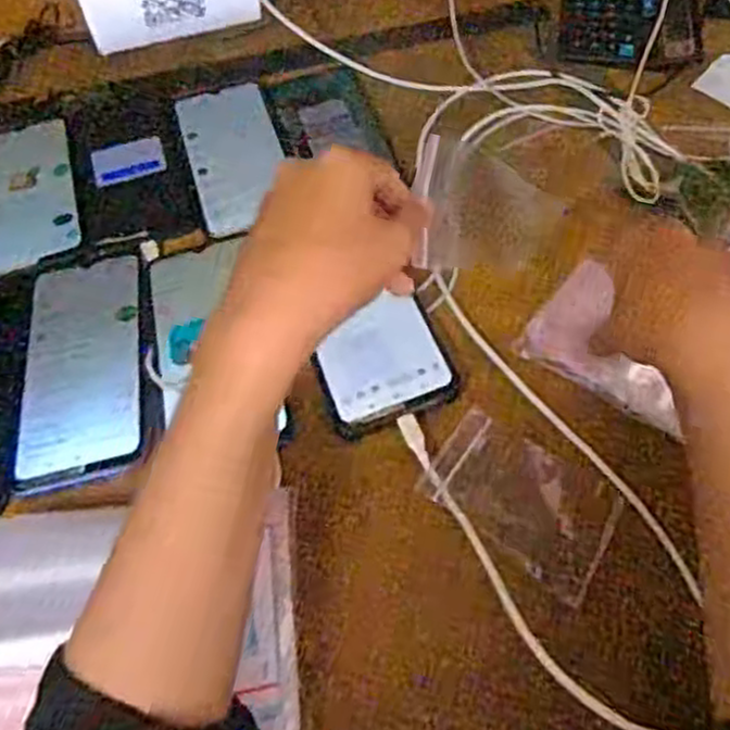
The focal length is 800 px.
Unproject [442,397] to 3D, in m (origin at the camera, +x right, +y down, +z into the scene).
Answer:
(0.048, 0.014, 0.493)

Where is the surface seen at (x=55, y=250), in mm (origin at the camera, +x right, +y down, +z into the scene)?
(-219, -87, 591)

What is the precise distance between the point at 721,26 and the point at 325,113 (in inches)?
14.66

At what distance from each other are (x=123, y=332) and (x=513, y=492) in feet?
0.891

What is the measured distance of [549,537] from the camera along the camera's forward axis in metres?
0.455

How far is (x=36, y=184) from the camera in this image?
616 mm

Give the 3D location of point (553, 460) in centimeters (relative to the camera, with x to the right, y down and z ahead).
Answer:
(11.0, 4.9, 47.7)

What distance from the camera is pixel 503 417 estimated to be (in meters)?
0.491

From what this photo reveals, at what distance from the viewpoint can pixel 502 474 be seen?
18.63 inches

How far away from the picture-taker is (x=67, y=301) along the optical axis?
569 millimetres

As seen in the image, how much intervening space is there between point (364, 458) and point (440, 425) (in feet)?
0.157

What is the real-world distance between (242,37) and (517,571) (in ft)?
1.582

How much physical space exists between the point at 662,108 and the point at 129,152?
43.9 centimetres

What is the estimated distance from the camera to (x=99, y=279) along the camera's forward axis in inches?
22.95

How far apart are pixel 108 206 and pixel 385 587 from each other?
0.346 metres

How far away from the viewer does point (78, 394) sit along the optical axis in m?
0.528

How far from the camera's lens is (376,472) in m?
0.474

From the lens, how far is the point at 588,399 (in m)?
0.484
